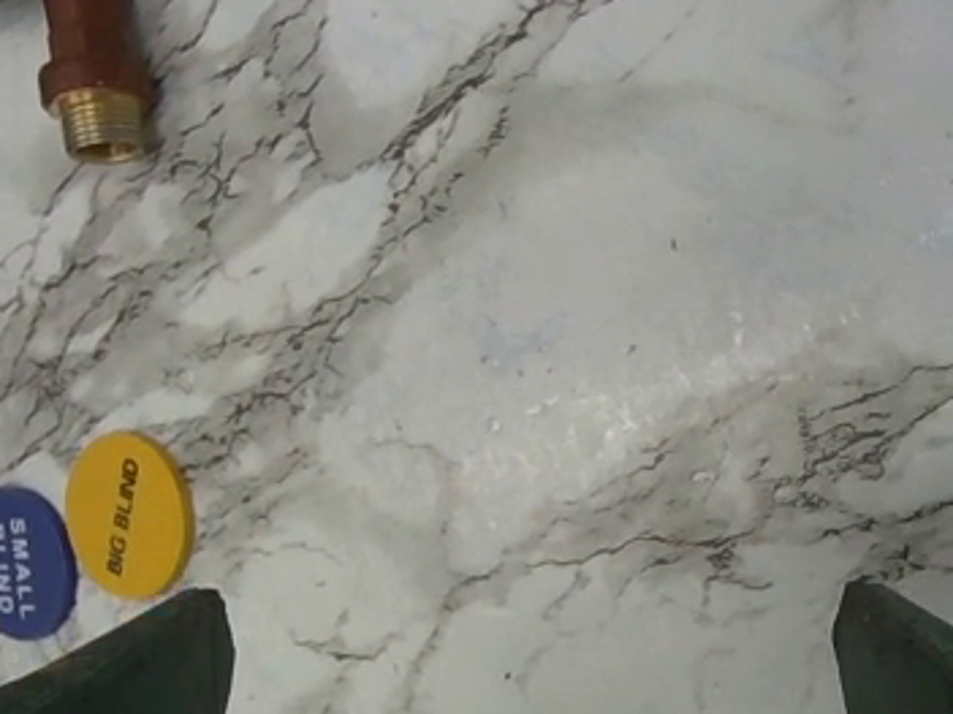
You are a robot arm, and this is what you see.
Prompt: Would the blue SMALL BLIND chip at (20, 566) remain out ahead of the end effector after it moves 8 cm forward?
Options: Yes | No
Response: Yes

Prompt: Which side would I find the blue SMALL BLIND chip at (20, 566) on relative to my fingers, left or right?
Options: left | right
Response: left

